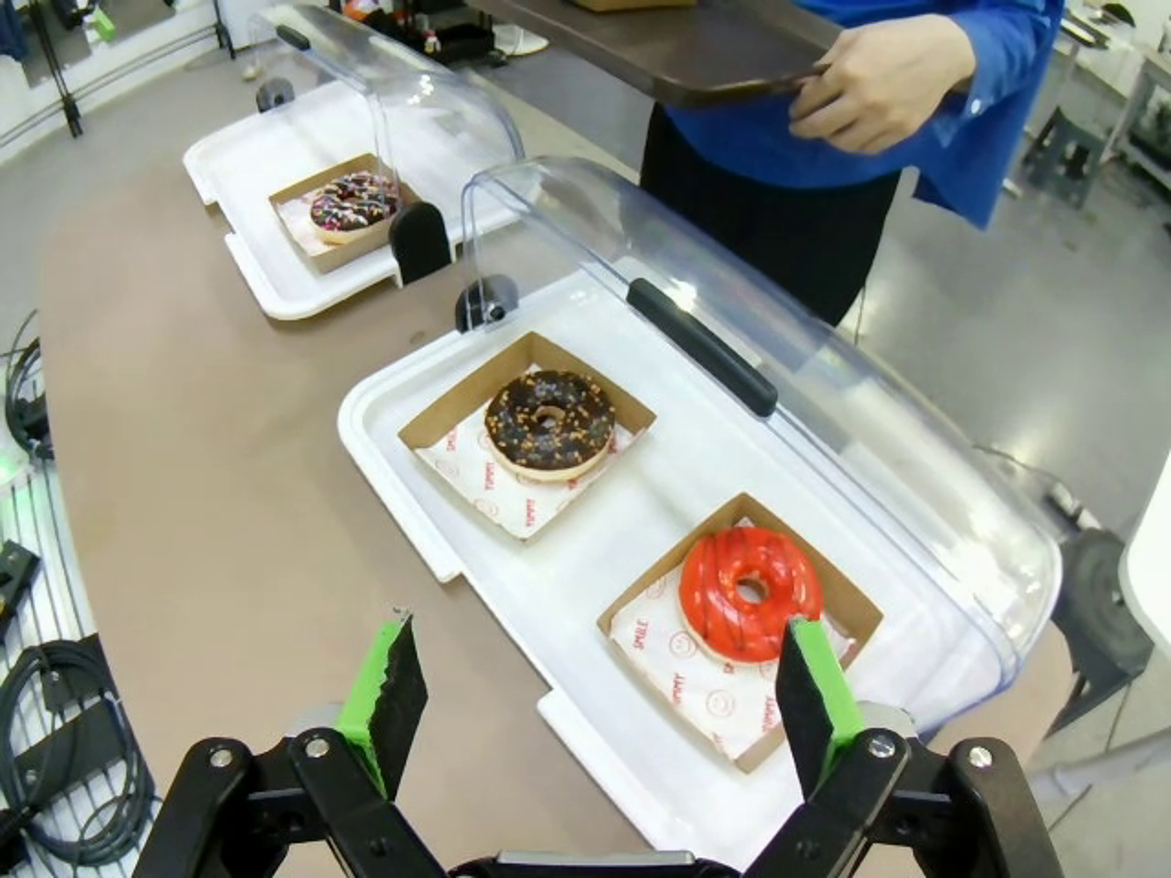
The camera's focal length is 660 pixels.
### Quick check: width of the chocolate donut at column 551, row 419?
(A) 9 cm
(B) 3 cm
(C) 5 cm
(A) 9 cm

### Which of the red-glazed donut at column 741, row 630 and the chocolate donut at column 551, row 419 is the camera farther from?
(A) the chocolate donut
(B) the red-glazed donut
(A) the chocolate donut

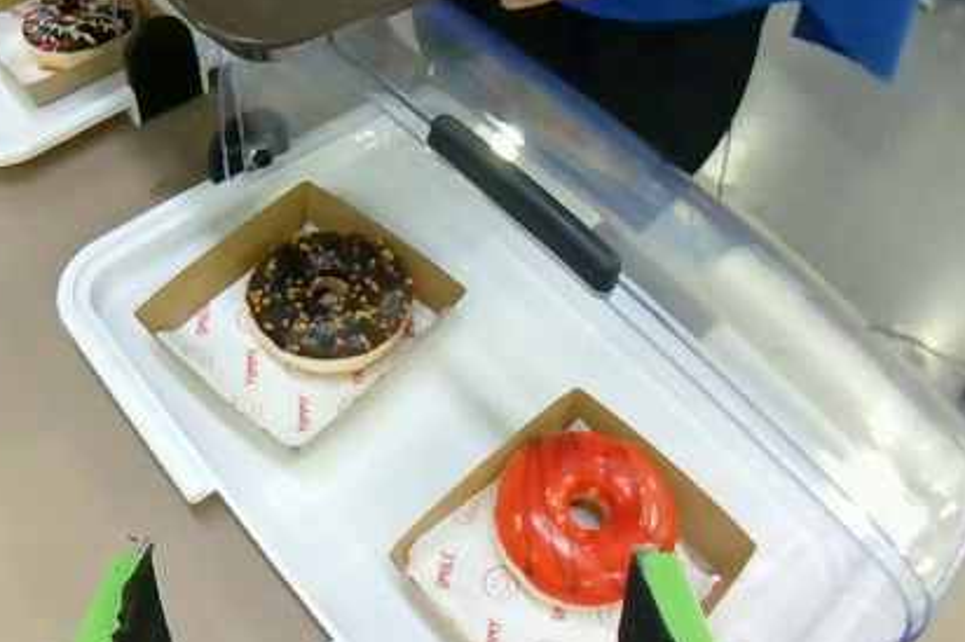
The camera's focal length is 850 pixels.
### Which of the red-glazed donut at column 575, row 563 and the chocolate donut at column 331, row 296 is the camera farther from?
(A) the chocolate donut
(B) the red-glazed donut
(A) the chocolate donut

